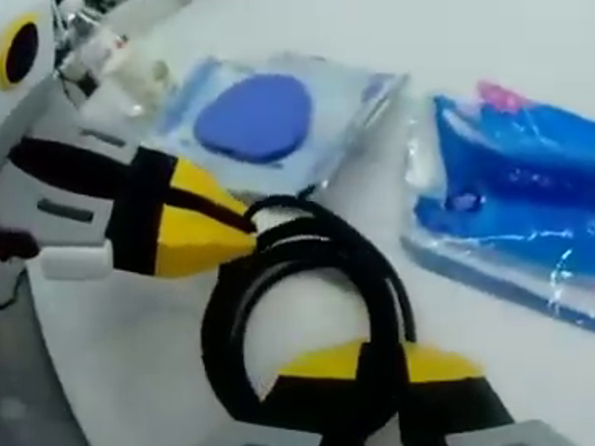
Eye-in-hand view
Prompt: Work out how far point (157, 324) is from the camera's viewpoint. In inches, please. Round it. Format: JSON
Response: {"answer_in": 8}

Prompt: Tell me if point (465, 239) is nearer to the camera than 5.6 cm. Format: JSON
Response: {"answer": false}

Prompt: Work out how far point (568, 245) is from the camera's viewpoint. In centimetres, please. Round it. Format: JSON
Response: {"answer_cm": 10}

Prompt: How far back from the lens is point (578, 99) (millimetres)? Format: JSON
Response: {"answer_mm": 140}

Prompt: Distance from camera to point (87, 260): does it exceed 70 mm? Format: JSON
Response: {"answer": true}

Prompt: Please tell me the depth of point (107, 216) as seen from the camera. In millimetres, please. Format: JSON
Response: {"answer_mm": 123}

